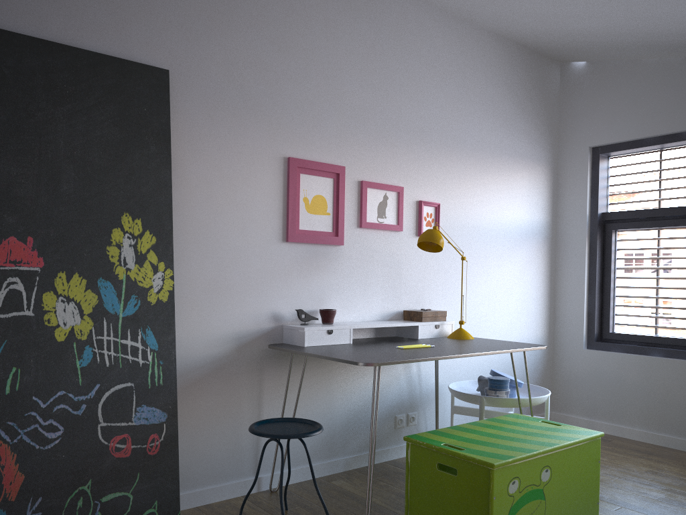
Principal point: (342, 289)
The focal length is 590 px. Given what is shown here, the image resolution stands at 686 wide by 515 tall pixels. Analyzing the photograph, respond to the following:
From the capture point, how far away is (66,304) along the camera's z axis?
232 centimetres

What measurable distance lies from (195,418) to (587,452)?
1.79 meters

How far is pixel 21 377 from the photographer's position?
86.6 inches

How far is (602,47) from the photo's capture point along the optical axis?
4050 millimetres

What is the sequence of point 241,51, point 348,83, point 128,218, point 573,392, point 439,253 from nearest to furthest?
point 128,218 < point 241,51 < point 348,83 < point 439,253 < point 573,392

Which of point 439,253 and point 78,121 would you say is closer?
point 78,121

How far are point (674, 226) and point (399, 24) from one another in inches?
92.8

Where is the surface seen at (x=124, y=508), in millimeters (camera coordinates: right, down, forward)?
(-881, 882, 2396)

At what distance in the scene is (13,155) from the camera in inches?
88.0

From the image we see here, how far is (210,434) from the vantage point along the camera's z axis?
2.86m

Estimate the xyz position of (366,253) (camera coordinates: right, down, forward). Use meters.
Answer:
(0.13, -0.22, 3.45)

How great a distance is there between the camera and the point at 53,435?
225cm

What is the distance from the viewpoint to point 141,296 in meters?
2.50

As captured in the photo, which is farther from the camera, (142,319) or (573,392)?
(573,392)

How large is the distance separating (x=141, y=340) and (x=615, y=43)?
138 inches

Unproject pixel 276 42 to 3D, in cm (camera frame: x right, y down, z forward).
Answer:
(-34, -127, 303)

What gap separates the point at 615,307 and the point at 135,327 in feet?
11.6

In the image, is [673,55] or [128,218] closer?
[128,218]

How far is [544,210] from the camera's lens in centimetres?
457

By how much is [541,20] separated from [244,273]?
2.44 metres

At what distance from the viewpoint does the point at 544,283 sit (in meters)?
4.60

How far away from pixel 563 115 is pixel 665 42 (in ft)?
3.28

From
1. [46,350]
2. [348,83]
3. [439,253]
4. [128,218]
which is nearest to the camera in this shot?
[46,350]
